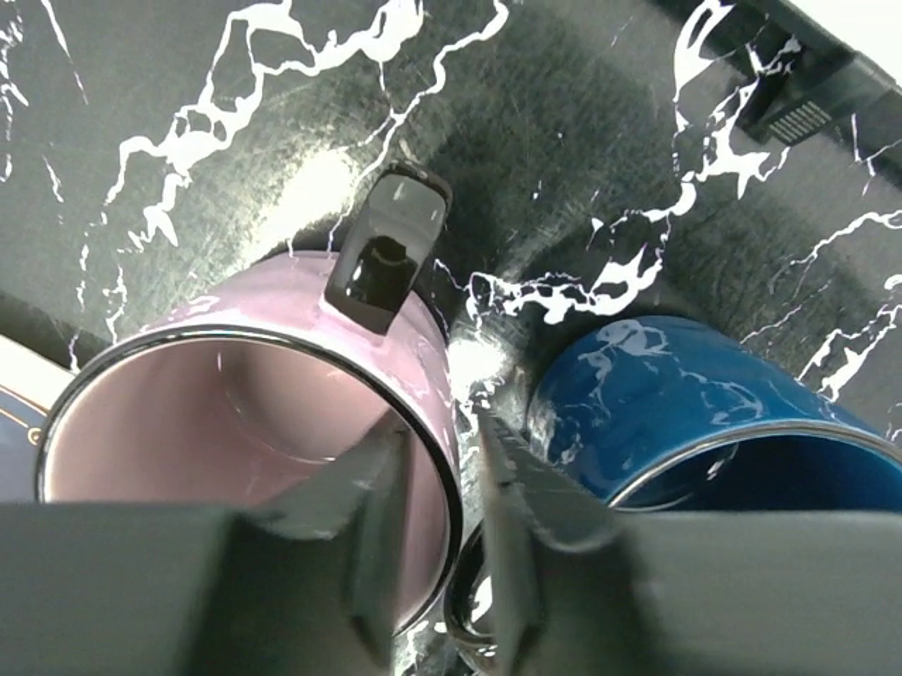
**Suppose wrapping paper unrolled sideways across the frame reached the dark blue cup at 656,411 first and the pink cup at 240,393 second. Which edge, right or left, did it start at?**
right

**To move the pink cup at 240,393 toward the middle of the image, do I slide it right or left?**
right

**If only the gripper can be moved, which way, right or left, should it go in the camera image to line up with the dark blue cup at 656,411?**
right

